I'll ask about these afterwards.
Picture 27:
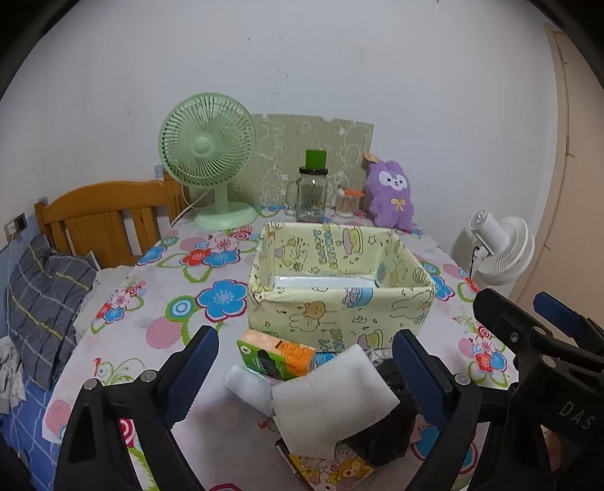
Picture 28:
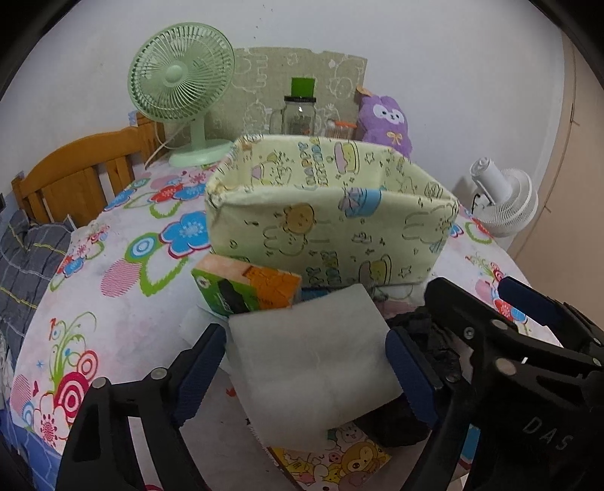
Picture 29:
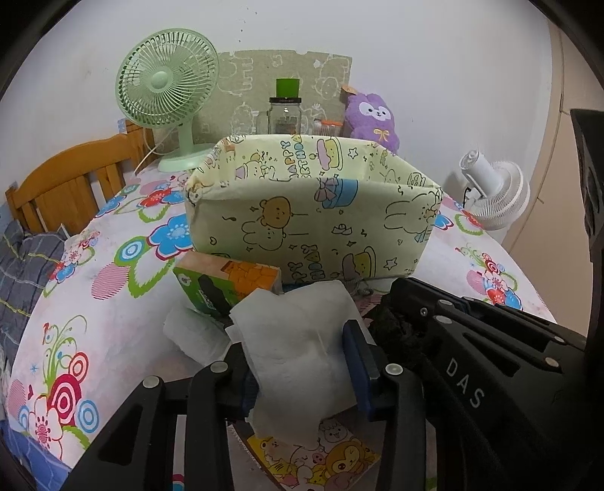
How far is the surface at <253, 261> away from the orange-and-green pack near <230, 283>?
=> About 4cm apart.
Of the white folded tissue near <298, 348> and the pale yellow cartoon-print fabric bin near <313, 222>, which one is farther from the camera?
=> The pale yellow cartoon-print fabric bin is farther.
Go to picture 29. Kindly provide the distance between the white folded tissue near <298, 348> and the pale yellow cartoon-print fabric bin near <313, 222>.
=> Approximately 9cm.
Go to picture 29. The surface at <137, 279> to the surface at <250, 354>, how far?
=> I'd say 19cm.
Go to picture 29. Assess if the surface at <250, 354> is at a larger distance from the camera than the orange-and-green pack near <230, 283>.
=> no
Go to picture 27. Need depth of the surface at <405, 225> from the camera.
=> Maybe 60cm.
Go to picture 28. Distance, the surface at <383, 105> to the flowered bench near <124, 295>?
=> Straight line: 66cm.
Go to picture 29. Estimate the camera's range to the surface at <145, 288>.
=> Maybe 19cm.
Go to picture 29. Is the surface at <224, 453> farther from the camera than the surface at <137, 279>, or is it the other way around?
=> It's the surface at <137, 279>.
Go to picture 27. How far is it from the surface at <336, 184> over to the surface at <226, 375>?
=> Best guess: 62cm.
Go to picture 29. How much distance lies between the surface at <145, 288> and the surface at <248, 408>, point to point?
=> My estimate is 19cm.
